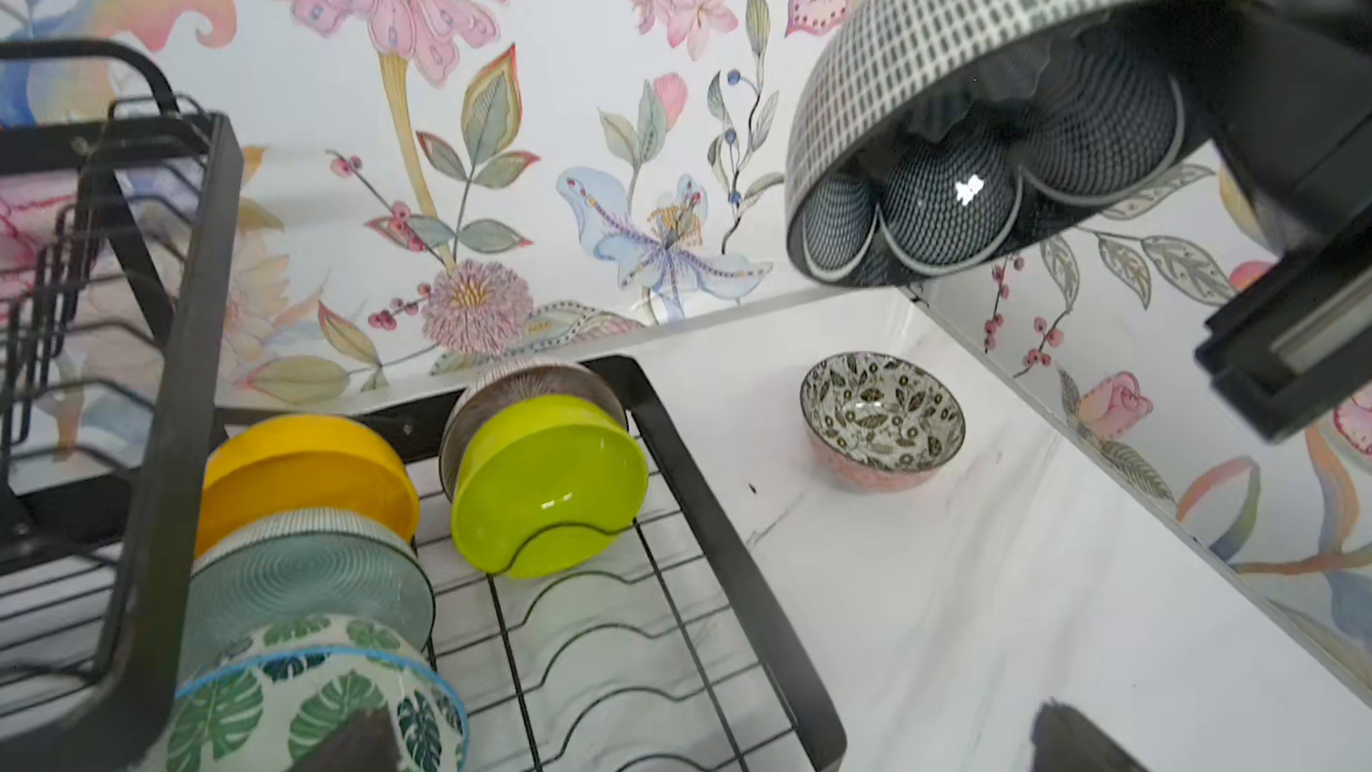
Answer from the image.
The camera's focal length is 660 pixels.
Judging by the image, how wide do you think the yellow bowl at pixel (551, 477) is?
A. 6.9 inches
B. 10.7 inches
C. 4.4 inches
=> C
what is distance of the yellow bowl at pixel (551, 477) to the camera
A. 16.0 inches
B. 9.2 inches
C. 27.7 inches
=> A
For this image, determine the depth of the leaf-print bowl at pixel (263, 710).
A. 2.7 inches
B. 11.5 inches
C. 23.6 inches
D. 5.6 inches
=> B
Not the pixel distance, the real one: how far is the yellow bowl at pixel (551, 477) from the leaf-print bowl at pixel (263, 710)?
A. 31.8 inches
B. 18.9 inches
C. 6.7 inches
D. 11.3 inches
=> C
